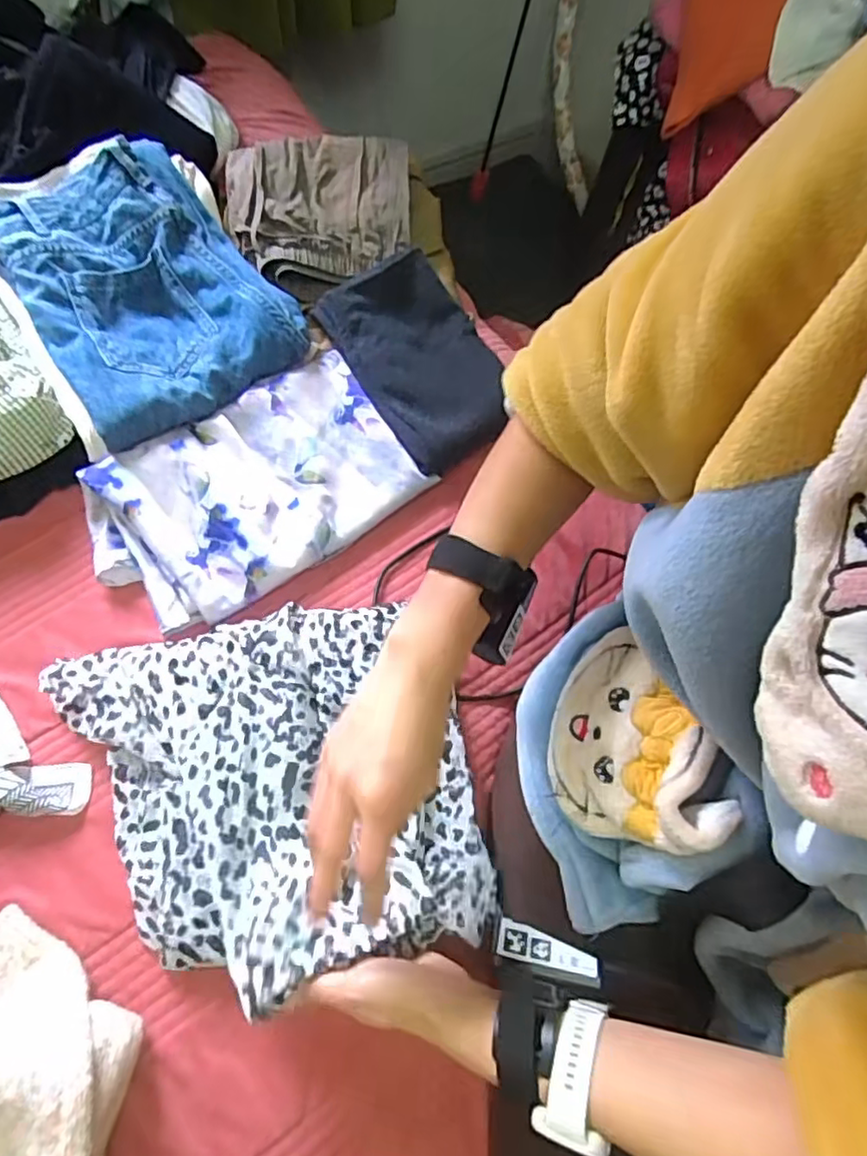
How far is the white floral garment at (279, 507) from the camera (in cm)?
64.1
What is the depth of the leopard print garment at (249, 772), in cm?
51.1
